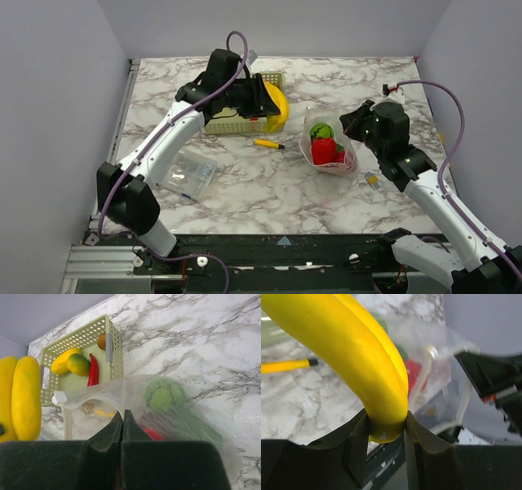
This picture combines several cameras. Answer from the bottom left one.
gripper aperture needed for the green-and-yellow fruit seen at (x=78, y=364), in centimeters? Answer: 6.9 centimeters
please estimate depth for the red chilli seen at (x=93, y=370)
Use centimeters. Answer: Approximately 47.5 centimeters.
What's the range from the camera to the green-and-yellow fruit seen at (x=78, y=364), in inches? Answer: Looks like 18.4 inches.
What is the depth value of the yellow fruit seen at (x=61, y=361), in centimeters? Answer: Its depth is about 52.0 centimeters.
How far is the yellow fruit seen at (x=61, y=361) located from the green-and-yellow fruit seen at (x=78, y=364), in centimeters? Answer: About 9.3 centimeters.
